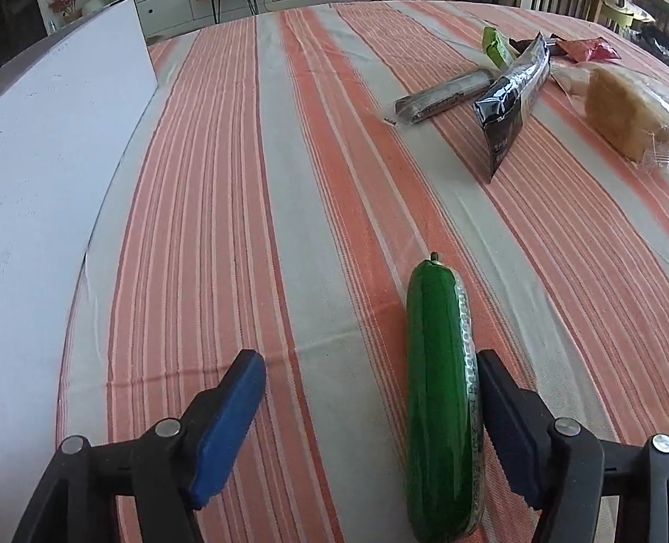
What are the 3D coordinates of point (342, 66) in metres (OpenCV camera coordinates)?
(0.004, -0.178, 0.277)

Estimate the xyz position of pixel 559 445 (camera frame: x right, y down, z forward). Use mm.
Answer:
(50, 40, 63)

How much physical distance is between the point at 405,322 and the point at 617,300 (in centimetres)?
10.5

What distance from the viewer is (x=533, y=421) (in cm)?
7.3

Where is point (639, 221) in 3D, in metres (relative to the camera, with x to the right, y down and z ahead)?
(0.182, -0.030, 0.157)

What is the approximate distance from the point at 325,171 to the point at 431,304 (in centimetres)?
10.7

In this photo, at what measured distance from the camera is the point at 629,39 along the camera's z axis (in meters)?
0.527

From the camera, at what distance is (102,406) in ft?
0.402

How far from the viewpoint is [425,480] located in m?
0.087

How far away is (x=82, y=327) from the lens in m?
0.145

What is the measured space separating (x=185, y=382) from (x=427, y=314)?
95 millimetres

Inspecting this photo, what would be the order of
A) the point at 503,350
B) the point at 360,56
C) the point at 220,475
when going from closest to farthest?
1. the point at 220,475
2. the point at 503,350
3. the point at 360,56

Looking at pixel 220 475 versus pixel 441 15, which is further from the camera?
pixel 441 15

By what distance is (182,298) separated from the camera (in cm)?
15.1

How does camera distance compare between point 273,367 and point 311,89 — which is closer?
point 273,367

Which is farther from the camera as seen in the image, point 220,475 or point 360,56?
point 360,56

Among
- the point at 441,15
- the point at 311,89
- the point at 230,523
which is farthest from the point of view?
the point at 441,15

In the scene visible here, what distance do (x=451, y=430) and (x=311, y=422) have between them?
0.049 meters

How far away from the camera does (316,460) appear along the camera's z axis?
110 millimetres

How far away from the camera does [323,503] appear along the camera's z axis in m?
0.101

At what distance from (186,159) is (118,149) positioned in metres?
0.065

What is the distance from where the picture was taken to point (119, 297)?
15.4 cm

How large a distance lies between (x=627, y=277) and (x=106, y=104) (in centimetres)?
33.9
